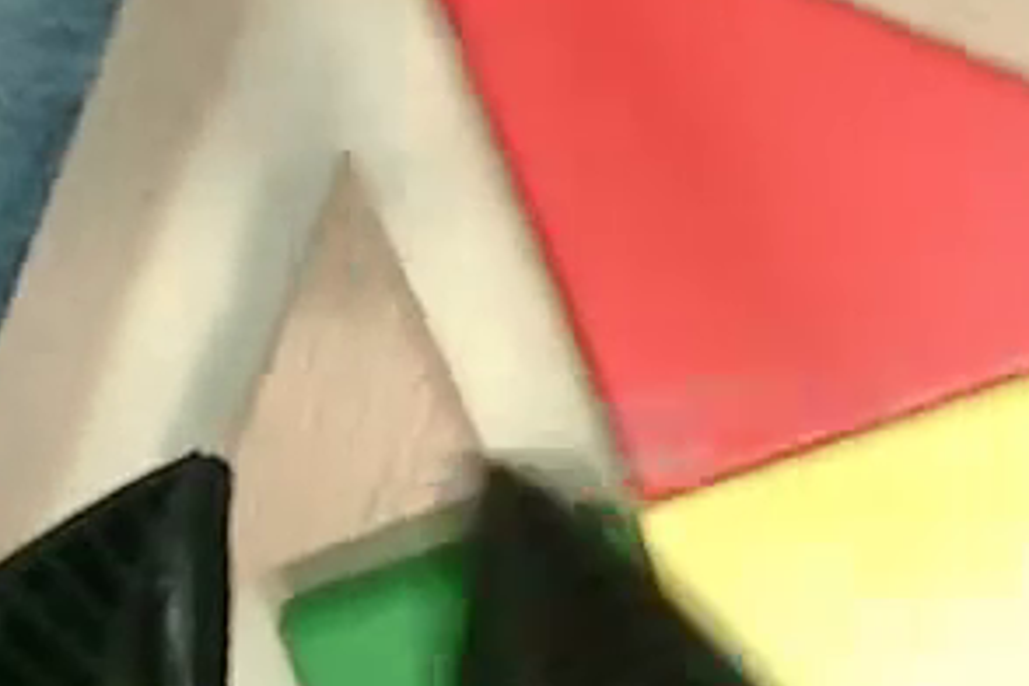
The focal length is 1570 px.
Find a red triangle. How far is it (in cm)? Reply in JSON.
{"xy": [820, 225], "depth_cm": 14.4}
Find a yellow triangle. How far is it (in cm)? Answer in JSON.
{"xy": [950, 582], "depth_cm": 14.9}
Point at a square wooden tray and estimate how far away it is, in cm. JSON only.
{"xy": [281, 82], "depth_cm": 15.1}
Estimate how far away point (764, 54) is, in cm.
14.1
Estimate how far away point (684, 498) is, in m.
0.150
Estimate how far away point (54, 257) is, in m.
0.152
